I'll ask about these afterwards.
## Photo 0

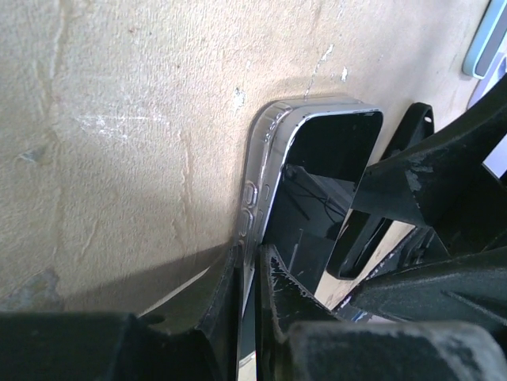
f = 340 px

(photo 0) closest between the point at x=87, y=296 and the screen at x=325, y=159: The point at x=87, y=296
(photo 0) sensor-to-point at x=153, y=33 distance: 8.7 centimetres
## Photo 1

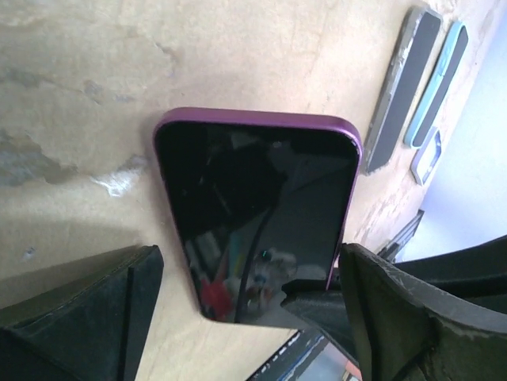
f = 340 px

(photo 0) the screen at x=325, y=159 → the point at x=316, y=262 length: 7.4 centimetres
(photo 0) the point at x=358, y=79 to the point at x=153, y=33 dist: 12.0 centimetres
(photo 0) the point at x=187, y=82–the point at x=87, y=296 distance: 7.2 centimetres
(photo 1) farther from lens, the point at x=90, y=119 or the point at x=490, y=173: The point at x=490, y=173
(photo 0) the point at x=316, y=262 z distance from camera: 19.5 centimetres
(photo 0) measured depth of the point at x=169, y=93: 9.8 centimetres
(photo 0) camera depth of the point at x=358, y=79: 17.5 centimetres
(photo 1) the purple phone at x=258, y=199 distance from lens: 12.7 centimetres
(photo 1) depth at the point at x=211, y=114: 10.8 centimetres
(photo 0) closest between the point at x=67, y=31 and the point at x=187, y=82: The point at x=67, y=31
